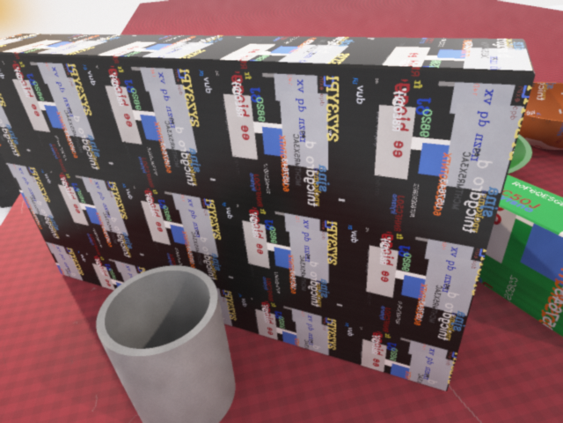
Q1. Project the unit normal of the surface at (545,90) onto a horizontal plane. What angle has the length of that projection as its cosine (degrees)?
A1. roughly 8°

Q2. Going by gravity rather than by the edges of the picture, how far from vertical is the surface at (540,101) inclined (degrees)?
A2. roughly 31°

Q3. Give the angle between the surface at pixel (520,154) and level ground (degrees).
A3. roughly 47°

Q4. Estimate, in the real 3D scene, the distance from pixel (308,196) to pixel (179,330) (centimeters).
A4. roughly 9.7 cm

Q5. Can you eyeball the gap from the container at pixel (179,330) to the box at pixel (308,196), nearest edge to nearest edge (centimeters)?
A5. roughly 1.8 cm

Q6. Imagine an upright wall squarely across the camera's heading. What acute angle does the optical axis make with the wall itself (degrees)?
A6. roughly 56°

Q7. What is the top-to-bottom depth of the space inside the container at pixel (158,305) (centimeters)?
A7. roughly 5.3 cm

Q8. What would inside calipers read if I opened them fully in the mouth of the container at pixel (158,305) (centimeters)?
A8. roughly 4.0 cm

